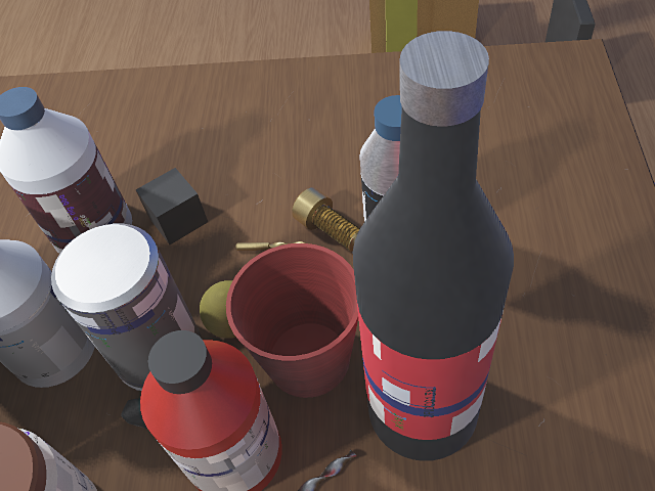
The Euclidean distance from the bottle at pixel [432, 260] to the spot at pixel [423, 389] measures 4.0 in.
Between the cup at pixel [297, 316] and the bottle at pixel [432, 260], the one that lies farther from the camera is the cup.
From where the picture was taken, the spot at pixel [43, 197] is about 20.0 in away.
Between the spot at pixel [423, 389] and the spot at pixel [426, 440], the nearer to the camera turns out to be the spot at pixel [423, 389].
